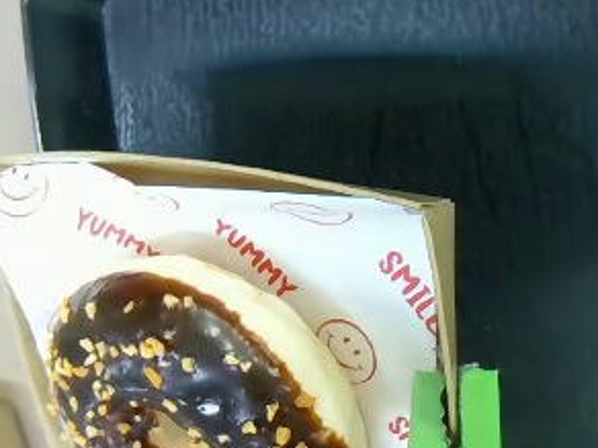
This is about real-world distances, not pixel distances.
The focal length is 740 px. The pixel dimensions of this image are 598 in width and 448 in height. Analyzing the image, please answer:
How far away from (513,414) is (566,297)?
51 millimetres

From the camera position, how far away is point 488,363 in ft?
0.832

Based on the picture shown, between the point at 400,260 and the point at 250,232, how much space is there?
0.030m

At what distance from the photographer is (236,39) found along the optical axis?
0.810 feet

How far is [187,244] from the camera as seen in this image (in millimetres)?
154

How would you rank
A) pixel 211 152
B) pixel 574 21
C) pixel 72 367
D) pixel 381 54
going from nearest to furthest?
pixel 72 367, pixel 574 21, pixel 381 54, pixel 211 152

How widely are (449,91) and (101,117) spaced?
0.418 feet

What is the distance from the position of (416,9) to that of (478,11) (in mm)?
19

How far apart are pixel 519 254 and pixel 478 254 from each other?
0.014 metres

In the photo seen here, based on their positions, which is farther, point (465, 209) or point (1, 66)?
point (1, 66)

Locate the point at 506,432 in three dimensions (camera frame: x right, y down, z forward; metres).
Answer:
(0.075, 0.078, 0.261)

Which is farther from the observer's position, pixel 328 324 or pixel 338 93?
pixel 338 93

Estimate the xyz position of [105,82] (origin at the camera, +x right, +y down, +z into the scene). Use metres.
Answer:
(-0.073, -0.051, 0.267)

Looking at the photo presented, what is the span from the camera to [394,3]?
0.227 meters

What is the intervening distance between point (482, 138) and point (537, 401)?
3.90 inches

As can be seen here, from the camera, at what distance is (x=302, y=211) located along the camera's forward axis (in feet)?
0.478

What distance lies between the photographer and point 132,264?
0.153 m

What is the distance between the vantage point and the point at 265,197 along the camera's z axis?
0.146 meters

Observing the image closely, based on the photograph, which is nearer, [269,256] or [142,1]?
[269,256]

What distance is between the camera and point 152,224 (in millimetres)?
152

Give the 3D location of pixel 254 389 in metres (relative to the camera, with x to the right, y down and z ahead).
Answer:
(-0.009, 0.033, 0.148)

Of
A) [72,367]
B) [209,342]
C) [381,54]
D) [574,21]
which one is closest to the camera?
[209,342]

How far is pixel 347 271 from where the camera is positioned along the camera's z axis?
5.85 inches
